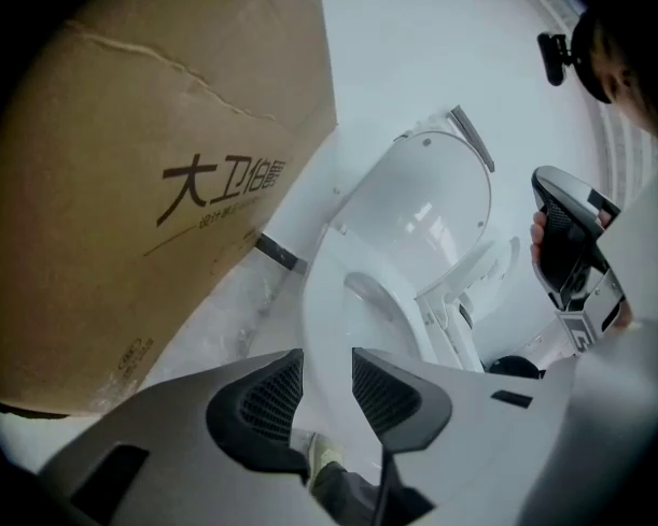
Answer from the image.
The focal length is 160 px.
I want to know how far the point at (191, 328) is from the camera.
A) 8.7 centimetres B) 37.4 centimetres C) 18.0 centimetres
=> B
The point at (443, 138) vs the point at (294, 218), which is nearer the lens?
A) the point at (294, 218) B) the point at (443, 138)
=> B
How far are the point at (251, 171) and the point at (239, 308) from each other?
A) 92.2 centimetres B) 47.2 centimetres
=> B
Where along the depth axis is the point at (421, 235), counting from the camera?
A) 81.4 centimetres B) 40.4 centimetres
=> B
